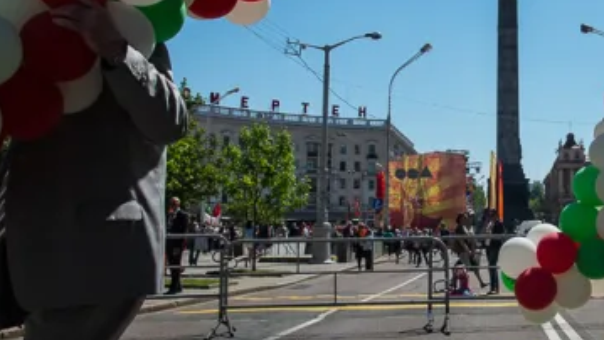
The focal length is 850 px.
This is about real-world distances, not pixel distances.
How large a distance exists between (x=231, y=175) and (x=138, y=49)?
47.7 metres

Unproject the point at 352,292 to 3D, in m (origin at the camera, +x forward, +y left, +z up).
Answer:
(18.89, -1.14, -2.74)

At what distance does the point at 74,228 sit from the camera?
8.11 feet

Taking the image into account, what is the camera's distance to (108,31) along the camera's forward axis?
8.04 ft

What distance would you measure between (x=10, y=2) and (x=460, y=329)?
8594 millimetres

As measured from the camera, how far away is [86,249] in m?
2.46

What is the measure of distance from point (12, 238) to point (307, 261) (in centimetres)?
2999

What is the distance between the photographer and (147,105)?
2.48 metres

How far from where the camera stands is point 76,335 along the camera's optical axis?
252cm

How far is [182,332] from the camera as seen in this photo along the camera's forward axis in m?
10.8

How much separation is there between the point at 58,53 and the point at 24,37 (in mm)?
116

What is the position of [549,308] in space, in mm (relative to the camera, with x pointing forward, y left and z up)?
(4357, -1306, -731)

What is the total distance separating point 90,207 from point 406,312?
10.6m

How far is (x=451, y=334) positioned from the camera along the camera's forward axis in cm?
974

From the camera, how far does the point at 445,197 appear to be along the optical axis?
5145cm

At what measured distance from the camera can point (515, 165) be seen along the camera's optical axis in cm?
5306

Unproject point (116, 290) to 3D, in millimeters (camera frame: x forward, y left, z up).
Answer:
(2476, 527, -349)

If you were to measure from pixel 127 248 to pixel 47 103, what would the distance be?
18.0 inches
